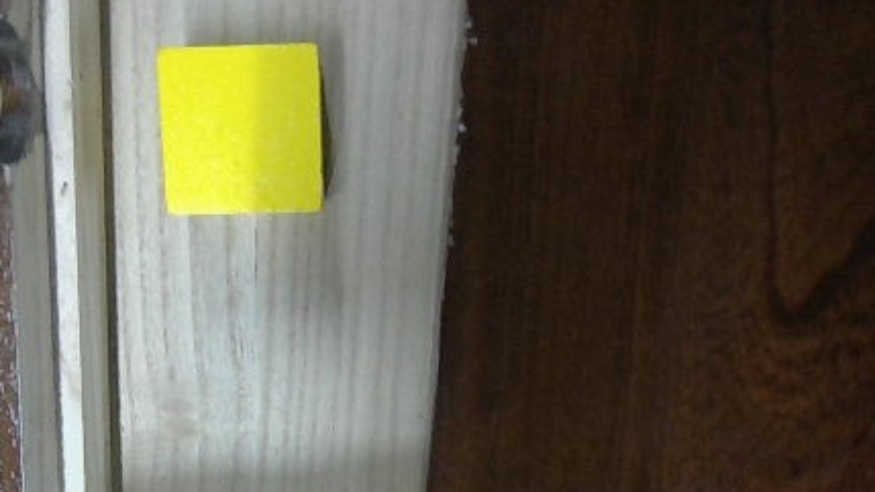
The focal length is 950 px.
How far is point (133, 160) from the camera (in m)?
0.337
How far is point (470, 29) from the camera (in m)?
0.247
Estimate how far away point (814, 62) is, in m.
0.253
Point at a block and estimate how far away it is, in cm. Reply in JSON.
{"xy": [239, 105], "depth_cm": 28.6}
